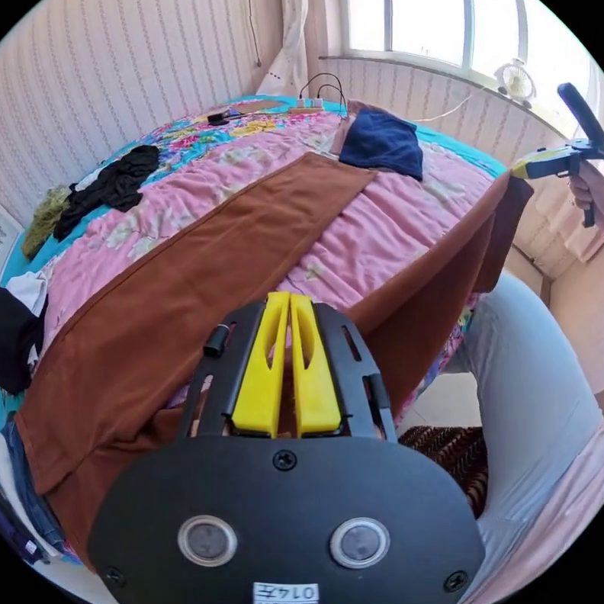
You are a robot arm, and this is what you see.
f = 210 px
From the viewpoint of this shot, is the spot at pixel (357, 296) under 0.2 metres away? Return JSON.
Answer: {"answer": false}
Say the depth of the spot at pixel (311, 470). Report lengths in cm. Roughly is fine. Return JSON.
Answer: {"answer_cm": 5}
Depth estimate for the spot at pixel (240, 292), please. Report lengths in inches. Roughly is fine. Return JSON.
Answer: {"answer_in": 13}
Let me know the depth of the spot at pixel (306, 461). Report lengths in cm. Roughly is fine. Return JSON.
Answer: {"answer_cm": 5}
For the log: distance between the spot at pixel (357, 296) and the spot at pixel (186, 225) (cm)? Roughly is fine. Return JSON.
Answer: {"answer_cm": 41}
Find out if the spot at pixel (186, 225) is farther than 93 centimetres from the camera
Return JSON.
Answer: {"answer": false}
